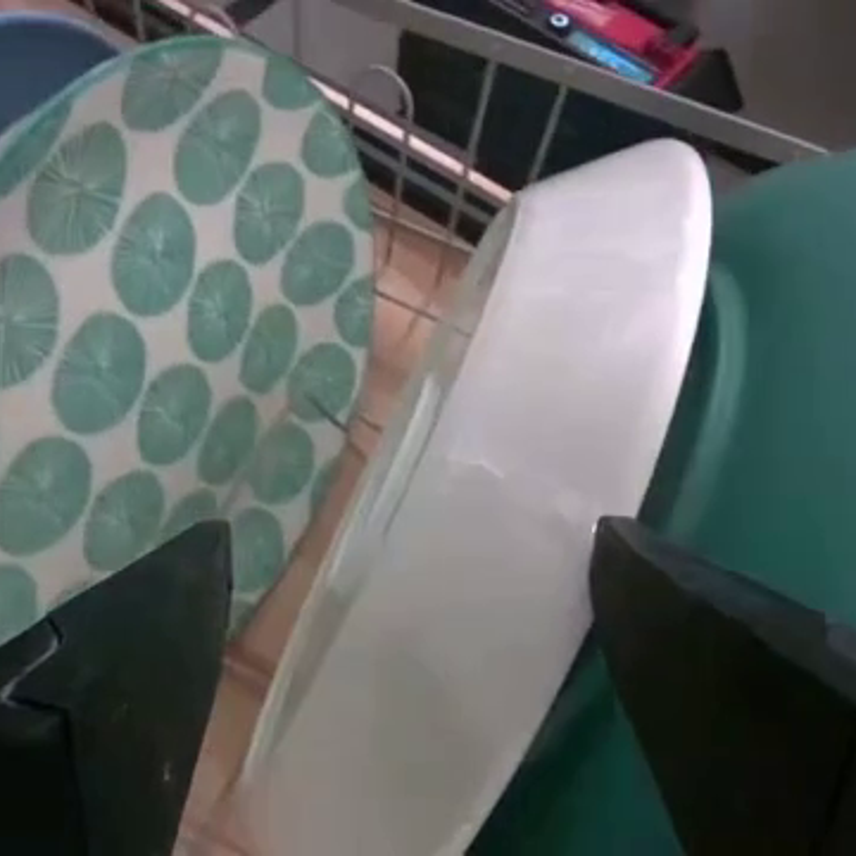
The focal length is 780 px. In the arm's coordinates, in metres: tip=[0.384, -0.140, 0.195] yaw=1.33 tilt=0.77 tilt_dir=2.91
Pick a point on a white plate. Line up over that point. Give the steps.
White plate: pixel (493, 514)
Spot straight below the gripper: (438, 570)
Error right in the picture ≈ 0.009 m
Error up in the picture ≈ 0.007 m
Picture right, in the arm's axes = (cos(yaw), sin(yaw)) = (cos(1.33), sin(1.33)) = (0.238, 0.971)
Picture up, in the arm's axes = (-sin(yaw), cos(yaw)) = (-0.971, 0.238)
Move = error right * picture right + error up * picture up = 0.009 * (0.238, 0.971) + 0.007 * (-0.971, 0.238) = (-0.005, 0.010) m
Goal = tip + move = (0.384, -0.140) + (-0.005, 0.010) = (0.379, -0.130) m
Distance to move = sqrt((-0.005)^2 + 0.010^2) = 0.011 m
Lined up to begin with (within 0.02 m)? 0.011 < 0.02, so yes
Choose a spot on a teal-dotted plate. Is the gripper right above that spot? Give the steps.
Teal-dotted plate: pixel (120, 357)
Spot straight below the gripper: (438, 570)
Error right in the picture ≈ -0.079 m
Error up in the picture ≈ 0.073 m
Picture right, in the arm's axes = (cos(yaw), sin(yaw)) = (cos(1.33), sin(1.33)) = (0.238, 0.971)
Picture up, in the arm's axes = (-sin(yaw), cos(yaw)) = (-0.971, 0.238)
Move = error right * picture right + error up * picture up = -0.079 * (0.238, 0.971) + 0.073 * (-0.971, 0.238) = (-0.090, -0.059) m
Goal = tip + move = (0.384, -0.140) + (-0.090, -0.059) = (0.294, -0.199) m
Distance to move = sqrt((-0.090)^2 + (-0.059)^2) = 0.108 m
Lined up (within 0.02 m)? 0.108 >= 0.02, so no
